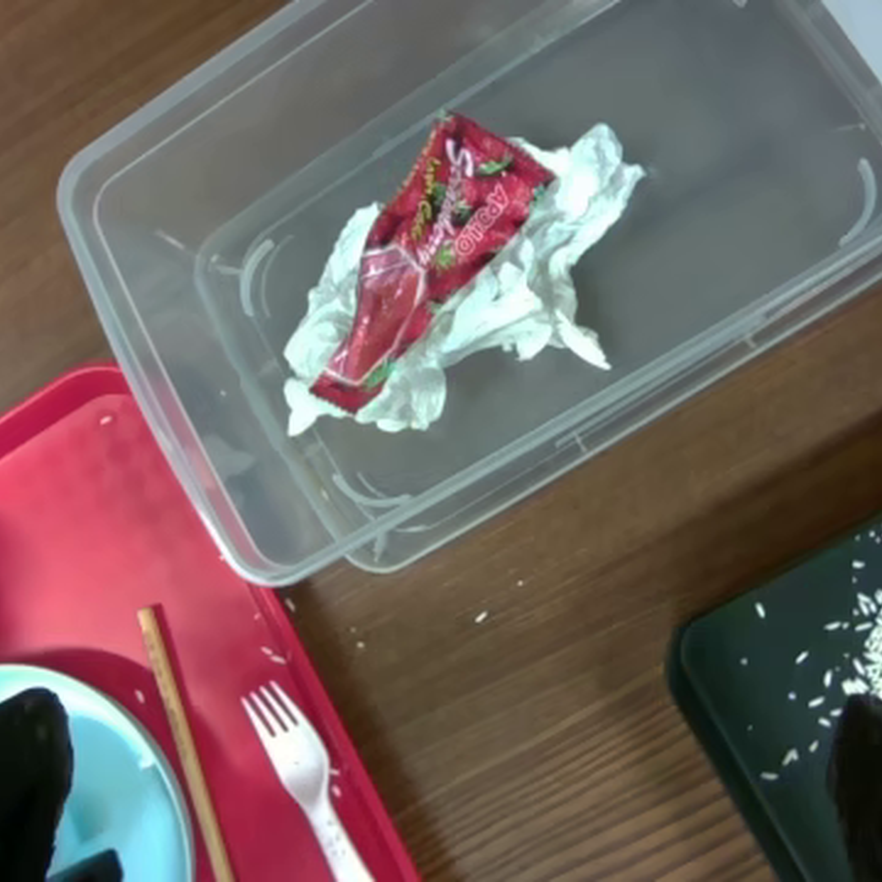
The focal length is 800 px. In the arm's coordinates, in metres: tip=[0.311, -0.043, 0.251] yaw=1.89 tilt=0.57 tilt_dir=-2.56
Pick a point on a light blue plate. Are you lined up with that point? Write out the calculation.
Light blue plate: at (126, 817)
Going straight down, the gripper lands at: (551, 590)
Offset right in the image ≈ -0.201 m
Offset up in the image ≈ -0.108 m
Image right, in the arm's axes = (cos(yaw), sin(yaw)) = (cos(1.89), sin(1.89)) = (-0.314, 0.949)
Image up, in the arm's axes = (-sin(yaw), cos(yaw)) = (-0.949, -0.314)
Move = offset right × image right + offset up × image up = -0.201 × (-0.314, 0.949) + (-0.108) × (-0.949, -0.314) = (0.166, -0.157) m
Target = tip + move = (0.311, -0.043) + (0.166, -0.157) = (0.477, -0.200) m
Distance to move = √(0.166² + (-0.157)²) = 0.228 m
Lined up (within 0.02 m)? 0.228 ≥ 0.02, so no
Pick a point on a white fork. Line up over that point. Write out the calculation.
White fork: at (295, 748)
Going straight down, the gripper lands at: (551, 590)
Offset right in the image ≈ -0.115 m
Offset up in the image ≈ -0.071 m
Image right, in the arm's axes = (cos(yaw), sin(yaw)) = (cos(1.89), sin(1.89)) = (-0.314, 0.949)
Image up, in the arm's axes = (-sin(yaw), cos(yaw)) = (-0.949, -0.314)
Move = offset right × image right + offset up × image up = -0.115 × (-0.314, 0.949) + (-0.071) × (-0.949, -0.314) = (0.103, -0.087) m
Target = tip + move = (0.311, -0.043) + (0.103, -0.087) = (0.414, -0.130) m
Distance to move = √(0.103² + (-0.087)²) = 0.135 m
Lined up before the move (within 0.02 m)? 0.135 ≥ 0.02, so no
